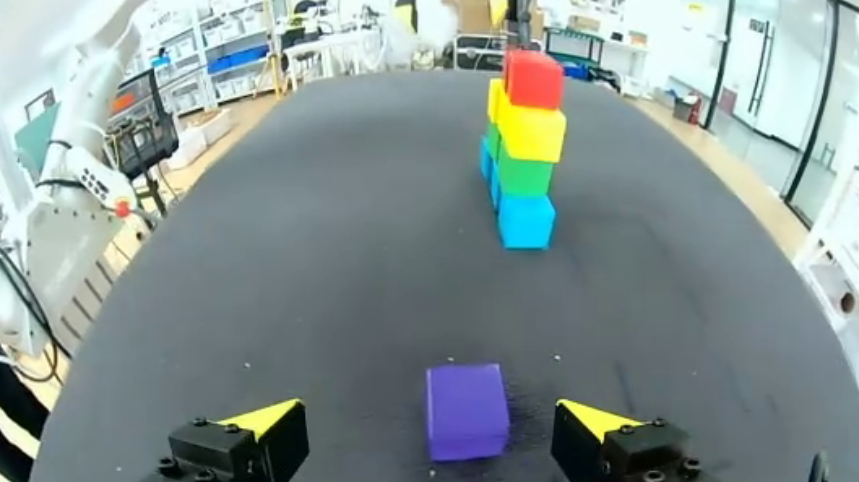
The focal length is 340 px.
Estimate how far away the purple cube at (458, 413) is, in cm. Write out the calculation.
Real size ≈ 3.0 cm
Edge pixels: (426, 413), (509, 413)
Apparent size = 509 - 426 = 83 px
Distance = focal length · real size / apparent size = 340 · 3.0 / 83 = 12.3 cm
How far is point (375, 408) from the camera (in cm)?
14.8
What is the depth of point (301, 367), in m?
0.16
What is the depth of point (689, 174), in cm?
32.4
